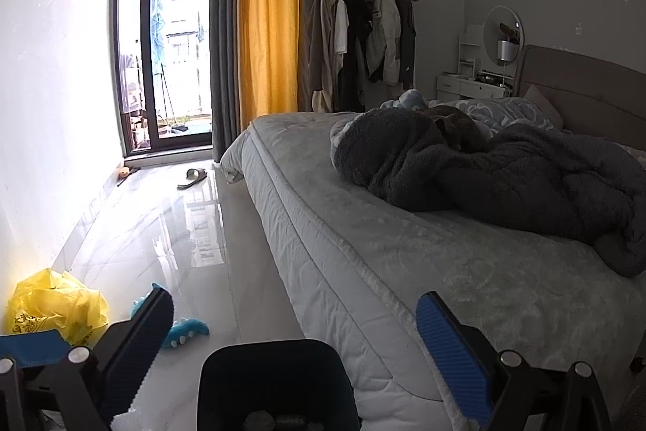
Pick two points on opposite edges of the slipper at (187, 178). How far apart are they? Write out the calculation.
True size ≈ 19.3 cm
Endpoints: (177, 184), (204, 169)
Size in the image = √((204 − 177)² + (184 − 169)²) = 31 px
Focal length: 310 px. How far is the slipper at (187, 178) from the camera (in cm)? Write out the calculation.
Depth = focal length × true size ÷ size in the image = 310 × 19.3 ÷ 31 = 193.0 cm
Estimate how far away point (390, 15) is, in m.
1.759
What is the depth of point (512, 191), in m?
0.478
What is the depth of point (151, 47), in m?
1.885
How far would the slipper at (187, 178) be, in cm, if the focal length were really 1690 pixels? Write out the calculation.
Depth = focal length × true size ÷ size in the image = 1690 × 19.3 ÷ 31 = 1052.2 cm
